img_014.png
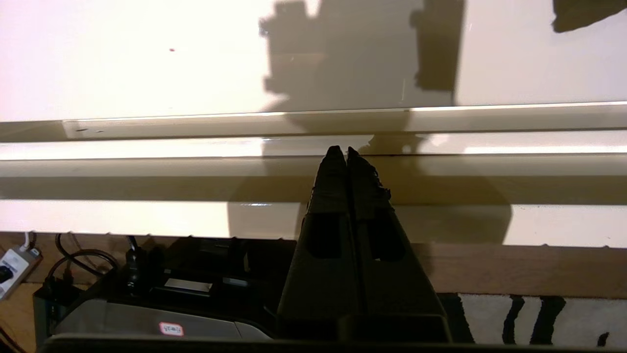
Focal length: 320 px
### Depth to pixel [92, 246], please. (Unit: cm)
It's 71.5 centimetres away.

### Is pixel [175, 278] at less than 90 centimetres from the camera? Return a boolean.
True

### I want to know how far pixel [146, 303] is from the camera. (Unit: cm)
It's 41.5 centimetres away.

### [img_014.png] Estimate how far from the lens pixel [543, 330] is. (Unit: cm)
Pixel [543, 330] sits about 63.0 centimetres away.

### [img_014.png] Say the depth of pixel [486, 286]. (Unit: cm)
61.6 centimetres or so.

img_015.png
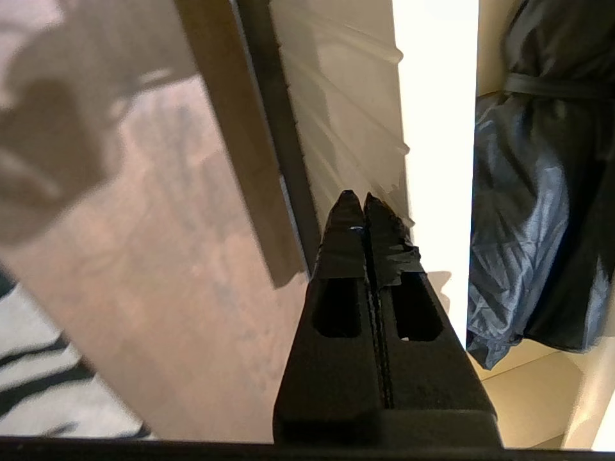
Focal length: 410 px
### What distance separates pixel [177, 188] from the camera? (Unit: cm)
It's about 53.1 centimetres away.

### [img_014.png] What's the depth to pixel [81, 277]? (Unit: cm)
The camera is 74.4 centimetres from pixel [81, 277].

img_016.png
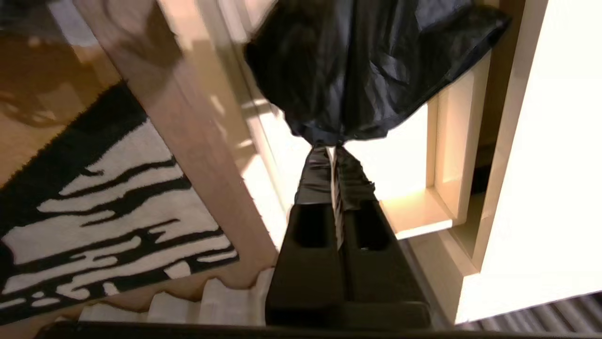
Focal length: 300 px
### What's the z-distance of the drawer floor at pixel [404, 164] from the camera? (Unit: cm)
It's 38.7 centimetres away.

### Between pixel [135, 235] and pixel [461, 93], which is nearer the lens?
Should be pixel [461, 93].

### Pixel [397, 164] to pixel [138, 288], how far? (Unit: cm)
Looks like 91.8 centimetres.

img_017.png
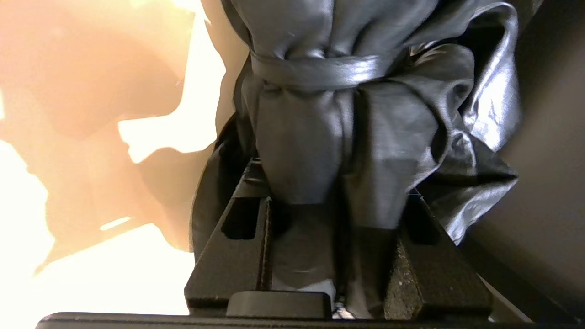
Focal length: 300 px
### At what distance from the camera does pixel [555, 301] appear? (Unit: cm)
Maybe 34.8 centimetres.

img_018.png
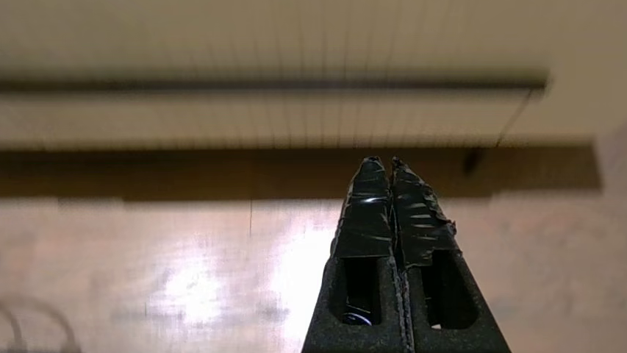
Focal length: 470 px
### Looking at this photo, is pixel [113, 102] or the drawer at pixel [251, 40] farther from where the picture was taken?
Pixel [113, 102], it's more distant.

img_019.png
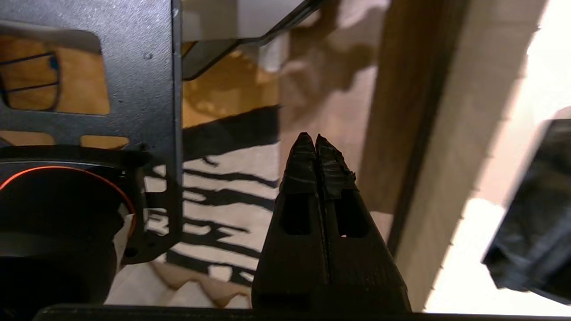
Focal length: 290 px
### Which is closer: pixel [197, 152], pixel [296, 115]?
Pixel [296, 115] is in front.

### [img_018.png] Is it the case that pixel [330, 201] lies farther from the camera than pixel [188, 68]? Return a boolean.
True

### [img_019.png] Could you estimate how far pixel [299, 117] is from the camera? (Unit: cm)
Close to 61.5 centimetres.

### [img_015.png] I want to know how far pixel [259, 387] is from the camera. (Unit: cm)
Close to 77.5 centimetres.

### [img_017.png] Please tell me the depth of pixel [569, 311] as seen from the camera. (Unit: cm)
That's 34.2 centimetres.

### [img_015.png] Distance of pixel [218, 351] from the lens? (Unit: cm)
I'd say 69.6 centimetres.

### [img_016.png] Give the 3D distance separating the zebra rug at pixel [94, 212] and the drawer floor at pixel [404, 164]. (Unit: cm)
My estimate is 73.7 centimetres.

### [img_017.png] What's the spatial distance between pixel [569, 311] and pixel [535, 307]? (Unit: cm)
About 3.0 centimetres apart.

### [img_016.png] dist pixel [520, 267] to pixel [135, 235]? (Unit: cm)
Estimated: 83.2 centimetres.

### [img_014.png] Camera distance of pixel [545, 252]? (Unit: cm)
57.6 centimetres.

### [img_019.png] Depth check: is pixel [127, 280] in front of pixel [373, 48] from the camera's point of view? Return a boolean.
False

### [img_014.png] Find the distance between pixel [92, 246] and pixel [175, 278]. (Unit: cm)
Around 39.5 centimetres.

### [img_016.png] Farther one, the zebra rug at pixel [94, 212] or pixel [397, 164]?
The zebra rug at pixel [94, 212] lies farther out.

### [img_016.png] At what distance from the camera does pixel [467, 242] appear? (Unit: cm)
I'd estimate 35.9 centimetres.

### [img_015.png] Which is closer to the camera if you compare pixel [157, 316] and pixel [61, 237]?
Should be pixel [61, 237].

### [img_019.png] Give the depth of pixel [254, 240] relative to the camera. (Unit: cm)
That's 80.1 centimetres.

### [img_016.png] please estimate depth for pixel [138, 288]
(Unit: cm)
Its depth is about 93.8 centimetres.

